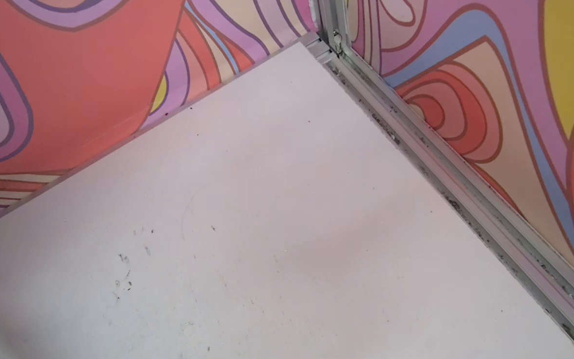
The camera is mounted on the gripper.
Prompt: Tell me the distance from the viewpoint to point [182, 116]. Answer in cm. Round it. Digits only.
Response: 45

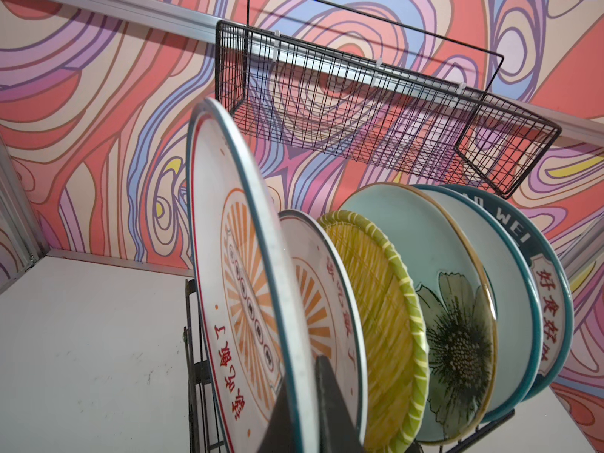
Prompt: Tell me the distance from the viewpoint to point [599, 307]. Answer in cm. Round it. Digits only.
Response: 54

